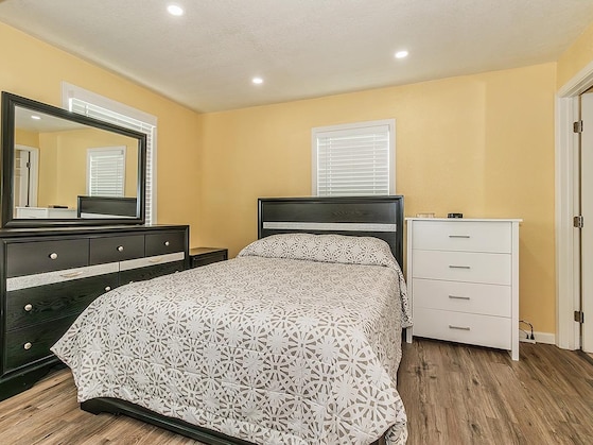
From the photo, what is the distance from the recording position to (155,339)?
5.01 ft

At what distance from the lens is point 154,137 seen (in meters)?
3.53

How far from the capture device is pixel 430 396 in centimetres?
198

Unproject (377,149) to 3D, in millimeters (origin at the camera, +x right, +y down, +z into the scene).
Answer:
(845, -771, 3403)

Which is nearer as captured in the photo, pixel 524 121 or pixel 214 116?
pixel 524 121

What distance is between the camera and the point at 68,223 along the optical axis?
261cm

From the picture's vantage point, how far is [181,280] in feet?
6.49

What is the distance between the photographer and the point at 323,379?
1.24 meters

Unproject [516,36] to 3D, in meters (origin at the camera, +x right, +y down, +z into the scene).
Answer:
(1.62, -1.37, 2.42)

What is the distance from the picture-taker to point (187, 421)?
1.48m

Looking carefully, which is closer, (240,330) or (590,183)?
(240,330)

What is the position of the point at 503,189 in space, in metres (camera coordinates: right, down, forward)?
(1.89, -0.30, 2.99)

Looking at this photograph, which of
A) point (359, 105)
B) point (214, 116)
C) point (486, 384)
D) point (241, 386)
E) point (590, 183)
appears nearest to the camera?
point (241, 386)

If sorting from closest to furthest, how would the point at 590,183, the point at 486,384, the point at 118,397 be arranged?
the point at 118,397
the point at 486,384
the point at 590,183

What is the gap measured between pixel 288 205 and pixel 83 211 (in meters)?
1.96

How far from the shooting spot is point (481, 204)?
10.0ft

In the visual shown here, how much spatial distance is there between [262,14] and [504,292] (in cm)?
276

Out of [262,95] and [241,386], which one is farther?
[262,95]

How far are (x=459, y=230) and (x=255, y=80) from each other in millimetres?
2358

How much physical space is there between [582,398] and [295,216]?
2.61 metres

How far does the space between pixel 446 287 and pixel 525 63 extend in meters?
2.08

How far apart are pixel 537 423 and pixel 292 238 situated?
2125 millimetres

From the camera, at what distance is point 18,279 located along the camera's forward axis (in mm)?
1898
